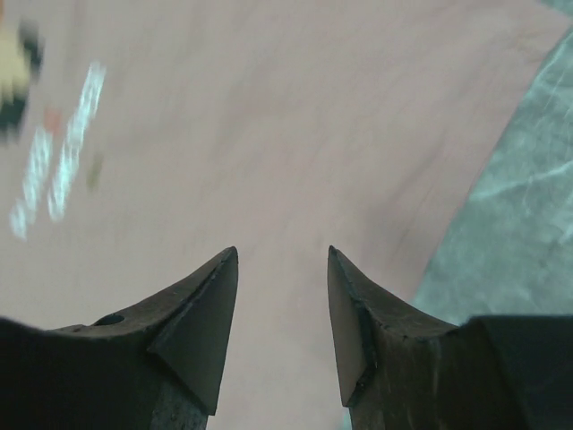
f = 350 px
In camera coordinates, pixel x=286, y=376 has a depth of 0.305 meters.
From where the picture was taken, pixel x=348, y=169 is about 0.271 meters away.
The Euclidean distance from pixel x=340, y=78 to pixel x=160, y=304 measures 0.221 meters.
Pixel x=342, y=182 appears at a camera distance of 0.273 meters.
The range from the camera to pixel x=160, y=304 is 0.087 meters.
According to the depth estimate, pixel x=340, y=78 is 0.258 meters from the camera.
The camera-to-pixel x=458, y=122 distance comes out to 0.264 meters.
